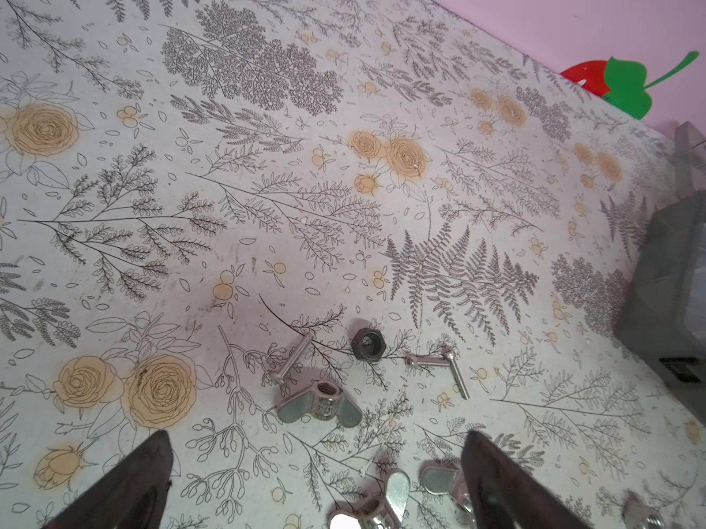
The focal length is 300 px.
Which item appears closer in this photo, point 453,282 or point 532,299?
point 453,282

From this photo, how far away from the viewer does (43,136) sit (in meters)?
0.181

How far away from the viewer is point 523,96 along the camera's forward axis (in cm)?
39.0

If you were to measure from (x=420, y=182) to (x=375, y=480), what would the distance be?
9.01 inches

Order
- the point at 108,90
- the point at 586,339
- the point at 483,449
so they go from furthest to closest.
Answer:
1. the point at 586,339
2. the point at 108,90
3. the point at 483,449

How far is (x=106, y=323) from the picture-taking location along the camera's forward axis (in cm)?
16.3

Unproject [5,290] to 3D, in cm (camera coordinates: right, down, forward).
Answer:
(-20.0, 1.4, 14.9)

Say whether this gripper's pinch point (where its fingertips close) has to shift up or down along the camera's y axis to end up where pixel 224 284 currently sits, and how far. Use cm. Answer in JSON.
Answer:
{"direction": "up", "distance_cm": 4.0}

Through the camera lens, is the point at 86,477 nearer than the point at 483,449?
No

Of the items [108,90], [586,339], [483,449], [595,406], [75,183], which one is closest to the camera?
[483,449]

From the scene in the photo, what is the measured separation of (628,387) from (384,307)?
0.798ft

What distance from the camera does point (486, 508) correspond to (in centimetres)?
8.4

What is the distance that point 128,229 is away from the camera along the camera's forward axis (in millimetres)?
183

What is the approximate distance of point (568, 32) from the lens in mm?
416

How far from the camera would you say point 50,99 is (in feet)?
0.623

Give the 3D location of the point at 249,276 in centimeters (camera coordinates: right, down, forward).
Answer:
(-7.4, 0.8, 20.2)

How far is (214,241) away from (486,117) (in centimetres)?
31.8

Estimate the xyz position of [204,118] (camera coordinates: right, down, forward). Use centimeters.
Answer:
(-11.9, -10.8, 22.8)

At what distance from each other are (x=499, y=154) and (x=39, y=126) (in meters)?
0.399

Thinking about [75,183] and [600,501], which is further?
[600,501]

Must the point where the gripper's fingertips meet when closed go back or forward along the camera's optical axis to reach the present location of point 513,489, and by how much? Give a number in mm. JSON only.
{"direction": "back", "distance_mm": 20}

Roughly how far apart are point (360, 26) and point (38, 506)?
43.7 cm

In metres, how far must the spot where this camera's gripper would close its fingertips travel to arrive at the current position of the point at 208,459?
0.113

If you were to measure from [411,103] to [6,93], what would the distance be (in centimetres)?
32.6

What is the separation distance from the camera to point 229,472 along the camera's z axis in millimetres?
163

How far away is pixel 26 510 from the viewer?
0.126m

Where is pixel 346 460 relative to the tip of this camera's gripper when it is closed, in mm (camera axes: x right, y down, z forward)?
(5, 65, 95)
